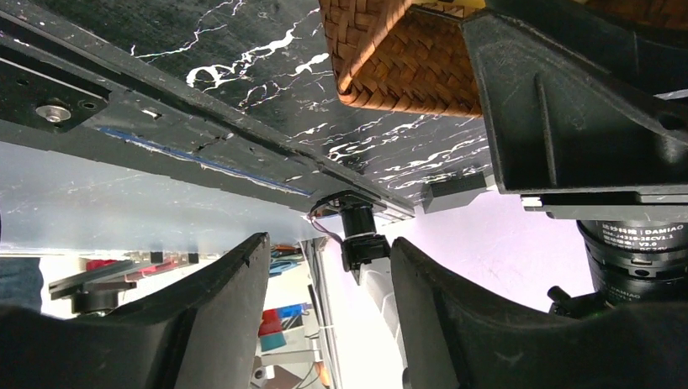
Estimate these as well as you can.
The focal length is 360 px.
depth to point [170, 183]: 17 in.
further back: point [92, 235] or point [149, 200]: Point [92, 235].
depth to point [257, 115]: 13 in.
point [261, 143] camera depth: 15 in.
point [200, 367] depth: 3 in.
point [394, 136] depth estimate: 17 in.
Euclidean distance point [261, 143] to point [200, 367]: 13 in.
